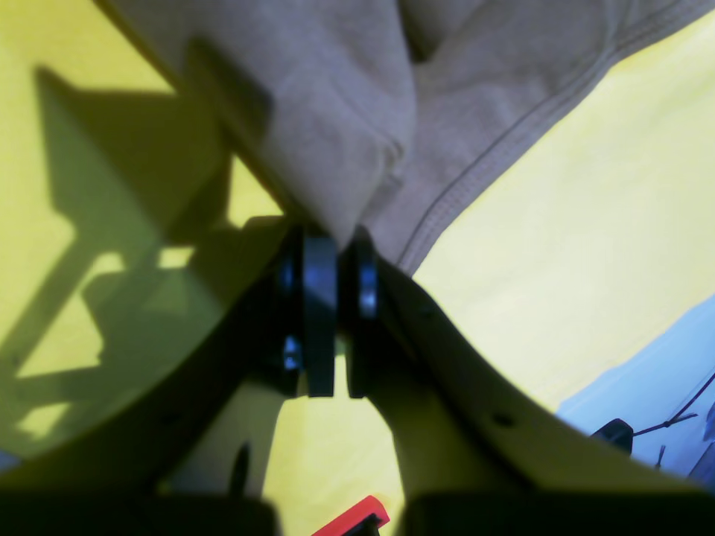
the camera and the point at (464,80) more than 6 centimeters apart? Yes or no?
yes
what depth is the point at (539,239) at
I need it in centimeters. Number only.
17.1
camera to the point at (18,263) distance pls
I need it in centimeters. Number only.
9.9
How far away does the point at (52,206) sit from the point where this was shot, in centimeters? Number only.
9.6
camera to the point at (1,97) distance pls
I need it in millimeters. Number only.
81
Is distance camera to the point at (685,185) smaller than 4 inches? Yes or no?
no
